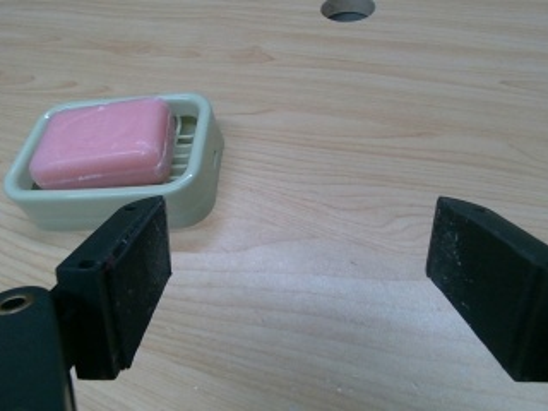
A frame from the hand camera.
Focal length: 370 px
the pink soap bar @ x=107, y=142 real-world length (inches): 3.1
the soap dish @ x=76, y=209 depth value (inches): 8.4
